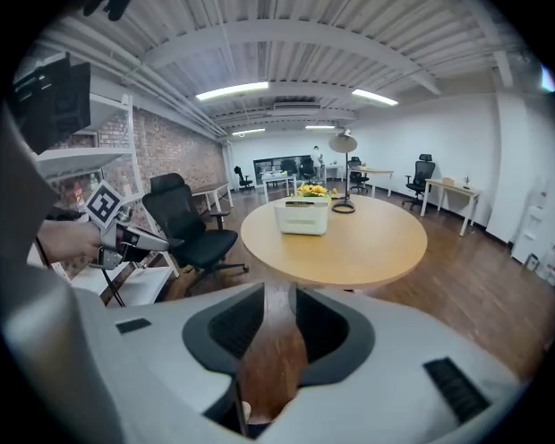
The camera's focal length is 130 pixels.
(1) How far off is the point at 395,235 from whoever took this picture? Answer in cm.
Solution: Roughly 45.0 cm.
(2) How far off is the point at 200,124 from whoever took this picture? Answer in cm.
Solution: Roughly 333.1 cm.
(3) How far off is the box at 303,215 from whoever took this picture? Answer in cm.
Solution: Roughly 49.7 cm.
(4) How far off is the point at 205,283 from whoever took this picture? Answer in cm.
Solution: Roughly 128.5 cm.
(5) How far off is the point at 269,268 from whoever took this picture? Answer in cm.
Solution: Roughly 41.3 cm.
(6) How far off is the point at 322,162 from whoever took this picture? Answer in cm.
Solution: Roughly 534.6 cm.
